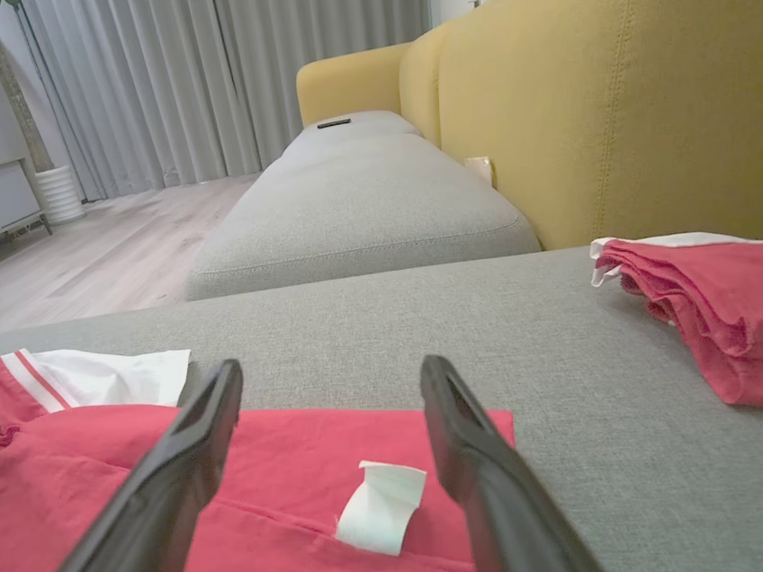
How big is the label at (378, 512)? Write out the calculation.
True size ≈ 3.3 cm
Edges: (365, 550), (396, 465)
Apparent size = √((396 - 365)² + (550 - 465)²) = 90 px
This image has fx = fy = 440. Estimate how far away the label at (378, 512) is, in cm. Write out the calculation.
Depth = focal length · true size / apparent size = 440 · 3.3 / 90 = 16.1 cm
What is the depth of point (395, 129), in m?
1.585
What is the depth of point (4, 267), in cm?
234.3
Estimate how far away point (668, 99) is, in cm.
47.0
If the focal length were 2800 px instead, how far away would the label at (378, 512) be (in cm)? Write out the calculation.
Depth = focal length · true size / apparent size = 2800 · 3.3 / 90 = 102.7 cm
